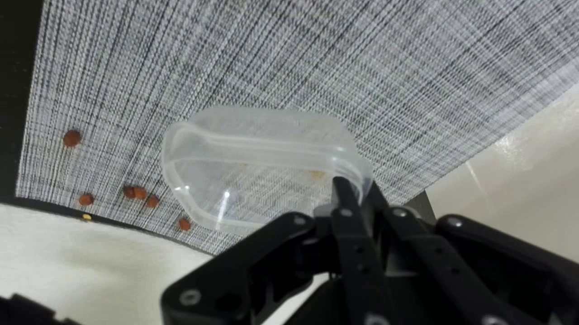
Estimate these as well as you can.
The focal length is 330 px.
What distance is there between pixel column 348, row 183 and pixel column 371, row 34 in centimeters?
10.6 centimeters
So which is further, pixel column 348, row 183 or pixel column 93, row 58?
pixel column 93, row 58
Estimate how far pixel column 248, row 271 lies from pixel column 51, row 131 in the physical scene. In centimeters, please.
24.7 centimeters
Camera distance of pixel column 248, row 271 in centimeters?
9.3 centimeters
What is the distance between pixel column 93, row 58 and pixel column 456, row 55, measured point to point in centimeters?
23.7 centimeters
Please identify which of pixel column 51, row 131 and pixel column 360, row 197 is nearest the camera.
pixel column 360, row 197
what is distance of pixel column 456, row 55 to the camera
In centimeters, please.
22.0 centimeters
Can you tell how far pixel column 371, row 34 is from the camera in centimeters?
20.7 centimeters
